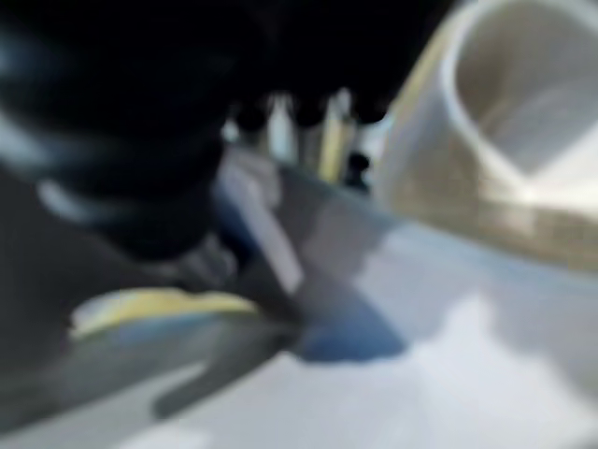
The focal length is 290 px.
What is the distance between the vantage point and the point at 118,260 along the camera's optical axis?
0.107 m

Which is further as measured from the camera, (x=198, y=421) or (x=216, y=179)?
(x=198, y=421)

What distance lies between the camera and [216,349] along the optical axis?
0.125 m

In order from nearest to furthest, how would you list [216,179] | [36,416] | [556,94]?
1. [216,179]
2. [36,416]
3. [556,94]

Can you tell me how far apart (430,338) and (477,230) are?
5.5 cm

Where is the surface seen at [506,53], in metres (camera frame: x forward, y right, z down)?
(0.142, 0.107, -0.089)

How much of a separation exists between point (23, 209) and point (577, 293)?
0.547 feet

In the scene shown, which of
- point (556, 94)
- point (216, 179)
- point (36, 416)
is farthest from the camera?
point (556, 94)

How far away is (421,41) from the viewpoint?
0.218ft

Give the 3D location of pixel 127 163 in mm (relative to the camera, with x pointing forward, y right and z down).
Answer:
(53, -28, -14)

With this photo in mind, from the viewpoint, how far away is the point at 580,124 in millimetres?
150

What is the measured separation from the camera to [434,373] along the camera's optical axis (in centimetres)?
10.1

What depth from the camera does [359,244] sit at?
0.349 ft

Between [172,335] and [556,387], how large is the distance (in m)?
0.137

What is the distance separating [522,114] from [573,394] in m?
0.147

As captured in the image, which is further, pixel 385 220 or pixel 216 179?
pixel 385 220

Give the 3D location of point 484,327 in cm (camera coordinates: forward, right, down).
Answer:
(9.6, 6.5, 2.9)

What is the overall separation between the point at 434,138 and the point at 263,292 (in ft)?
0.324

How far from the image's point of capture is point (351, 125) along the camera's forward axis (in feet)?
0.351

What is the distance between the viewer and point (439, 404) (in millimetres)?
97

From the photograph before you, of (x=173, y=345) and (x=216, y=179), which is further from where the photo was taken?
(x=173, y=345)

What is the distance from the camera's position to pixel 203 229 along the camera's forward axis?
8.0cm

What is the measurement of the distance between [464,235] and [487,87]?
8.7cm
